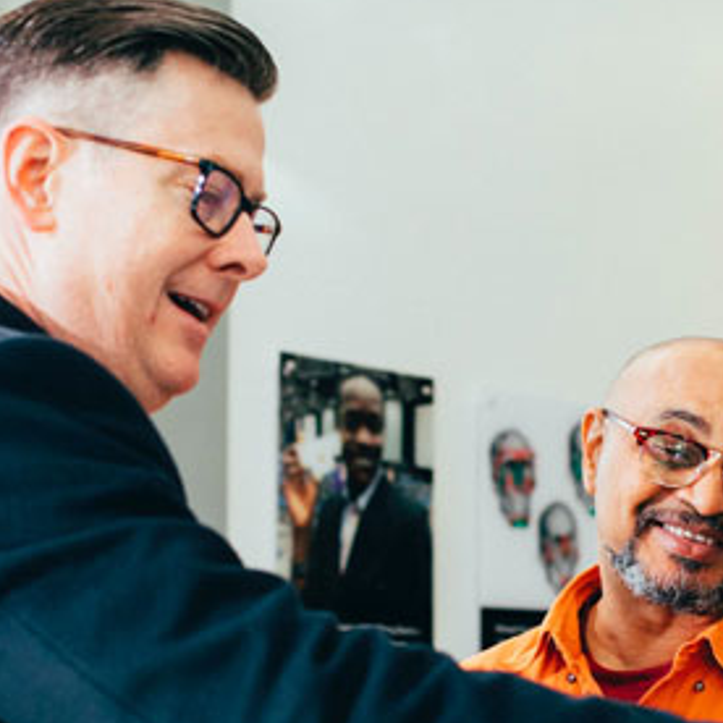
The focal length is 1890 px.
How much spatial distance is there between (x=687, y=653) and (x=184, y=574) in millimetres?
1249

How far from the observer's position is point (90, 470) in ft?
3.42

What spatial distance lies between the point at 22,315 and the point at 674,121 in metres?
3.39

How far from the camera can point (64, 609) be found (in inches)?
39.3

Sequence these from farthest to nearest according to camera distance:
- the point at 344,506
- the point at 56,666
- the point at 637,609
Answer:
1. the point at 344,506
2. the point at 637,609
3. the point at 56,666

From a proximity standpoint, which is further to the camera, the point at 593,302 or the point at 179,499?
the point at 593,302

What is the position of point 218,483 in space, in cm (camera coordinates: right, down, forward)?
(-26, 22, 348)

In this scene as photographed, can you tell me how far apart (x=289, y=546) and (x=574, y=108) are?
1.30 m

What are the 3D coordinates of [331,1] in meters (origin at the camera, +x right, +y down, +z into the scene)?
(-0.06, -0.72, 3.92)

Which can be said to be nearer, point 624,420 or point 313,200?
point 624,420

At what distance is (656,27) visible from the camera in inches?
178

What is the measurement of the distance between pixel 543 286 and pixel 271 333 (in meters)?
0.76

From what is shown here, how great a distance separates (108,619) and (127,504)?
76mm

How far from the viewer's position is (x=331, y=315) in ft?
12.4

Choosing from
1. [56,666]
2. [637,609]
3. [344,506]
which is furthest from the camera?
[344,506]

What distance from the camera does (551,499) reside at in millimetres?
4044

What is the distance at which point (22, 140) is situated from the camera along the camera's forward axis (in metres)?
1.37

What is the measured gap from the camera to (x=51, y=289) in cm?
135

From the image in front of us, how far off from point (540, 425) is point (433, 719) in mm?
3085

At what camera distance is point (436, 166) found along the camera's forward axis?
4.02 meters

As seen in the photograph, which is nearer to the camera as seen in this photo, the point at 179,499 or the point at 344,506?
the point at 179,499

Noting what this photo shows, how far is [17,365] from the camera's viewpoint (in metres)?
1.07

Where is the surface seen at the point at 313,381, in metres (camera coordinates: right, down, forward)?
(-0.09, 0.04, 3.70)
